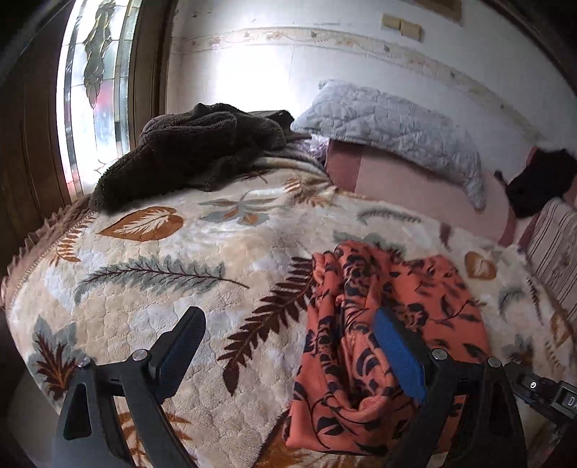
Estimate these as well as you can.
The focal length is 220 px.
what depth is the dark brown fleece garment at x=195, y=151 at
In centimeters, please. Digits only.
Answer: 43
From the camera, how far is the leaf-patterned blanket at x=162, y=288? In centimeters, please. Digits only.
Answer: 24
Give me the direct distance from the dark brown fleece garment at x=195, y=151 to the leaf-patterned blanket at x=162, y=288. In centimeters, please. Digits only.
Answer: 33
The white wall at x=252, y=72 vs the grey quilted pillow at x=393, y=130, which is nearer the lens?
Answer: grey quilted pillow
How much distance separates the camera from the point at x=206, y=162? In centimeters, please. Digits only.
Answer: 46
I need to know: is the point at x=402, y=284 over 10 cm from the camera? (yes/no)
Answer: Yes.
